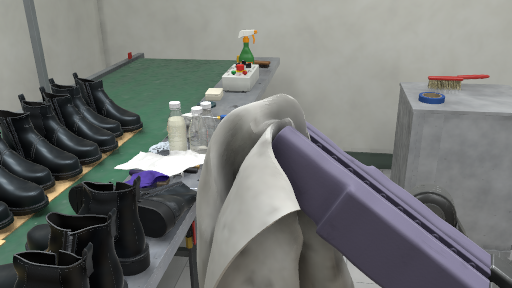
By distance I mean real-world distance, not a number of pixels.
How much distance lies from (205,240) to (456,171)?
205.9 centimetres

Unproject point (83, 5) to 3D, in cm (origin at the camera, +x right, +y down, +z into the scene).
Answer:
(-113.5, -91.1, 298.6)

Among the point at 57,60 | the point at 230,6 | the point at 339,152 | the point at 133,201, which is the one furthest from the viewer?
the point at 230,6

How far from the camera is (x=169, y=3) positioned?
3.072 metres

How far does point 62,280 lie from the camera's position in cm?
62.5

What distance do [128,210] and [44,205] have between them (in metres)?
0.380

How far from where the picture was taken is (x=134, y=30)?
318.4 cm

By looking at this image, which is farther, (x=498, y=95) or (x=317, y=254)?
(x=498, y=95)

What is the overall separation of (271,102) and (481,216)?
2204 mm

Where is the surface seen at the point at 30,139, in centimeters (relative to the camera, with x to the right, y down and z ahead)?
(-62.7, -1.3, 126.3)

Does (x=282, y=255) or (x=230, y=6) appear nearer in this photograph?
(x=282, y=255)

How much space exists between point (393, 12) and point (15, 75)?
222.8cm

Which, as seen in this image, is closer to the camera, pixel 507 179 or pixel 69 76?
pixel 507 179

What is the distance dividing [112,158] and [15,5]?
1.456 meters

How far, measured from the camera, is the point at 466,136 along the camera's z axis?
1.978 metres

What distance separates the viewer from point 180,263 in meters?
2.275

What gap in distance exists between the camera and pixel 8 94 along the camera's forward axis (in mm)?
2337

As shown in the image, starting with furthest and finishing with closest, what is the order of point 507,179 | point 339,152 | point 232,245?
point 507,179 > point 339,152 > point 232,245

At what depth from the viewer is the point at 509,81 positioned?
113.98 inches

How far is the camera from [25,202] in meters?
1.073

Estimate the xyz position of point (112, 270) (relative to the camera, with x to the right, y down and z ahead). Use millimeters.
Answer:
(-236, 208, 747)

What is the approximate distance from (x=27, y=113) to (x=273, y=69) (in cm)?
147.0

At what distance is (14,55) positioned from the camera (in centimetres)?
236.6
